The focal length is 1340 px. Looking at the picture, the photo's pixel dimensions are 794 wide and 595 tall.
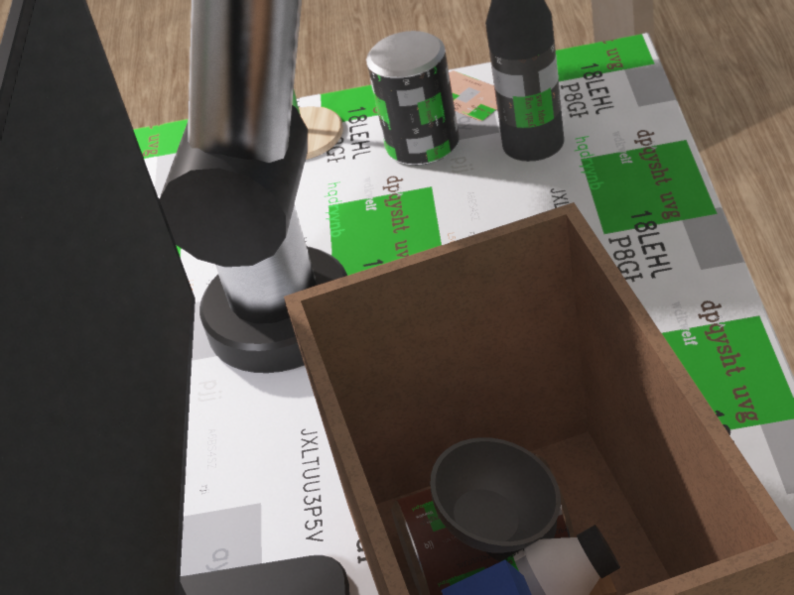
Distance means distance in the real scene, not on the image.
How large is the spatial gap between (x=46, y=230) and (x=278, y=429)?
1.456ft

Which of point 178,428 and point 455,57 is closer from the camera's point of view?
point 178,428

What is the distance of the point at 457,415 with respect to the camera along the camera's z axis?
965mm

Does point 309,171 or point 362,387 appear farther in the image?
point 309,171

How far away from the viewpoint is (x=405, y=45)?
4.119ft

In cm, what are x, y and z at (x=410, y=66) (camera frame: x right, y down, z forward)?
(1.2, -21.1, 122.8)

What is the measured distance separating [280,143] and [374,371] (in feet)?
0.681

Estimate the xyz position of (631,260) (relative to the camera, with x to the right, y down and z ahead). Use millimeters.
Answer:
(202, -32, 1153)

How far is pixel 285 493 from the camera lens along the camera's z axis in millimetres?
1028

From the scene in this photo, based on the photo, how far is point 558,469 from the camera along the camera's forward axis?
0.998 meters

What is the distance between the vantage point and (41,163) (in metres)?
0.674

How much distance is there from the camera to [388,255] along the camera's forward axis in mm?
1211

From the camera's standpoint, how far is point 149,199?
2.944 feet

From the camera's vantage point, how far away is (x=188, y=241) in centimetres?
104.1

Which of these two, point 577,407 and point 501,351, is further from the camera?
point 577,407

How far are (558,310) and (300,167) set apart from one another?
0.850ft

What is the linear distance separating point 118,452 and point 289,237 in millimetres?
383

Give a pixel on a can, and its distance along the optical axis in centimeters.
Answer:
(414, 97), 124.1 centimeters
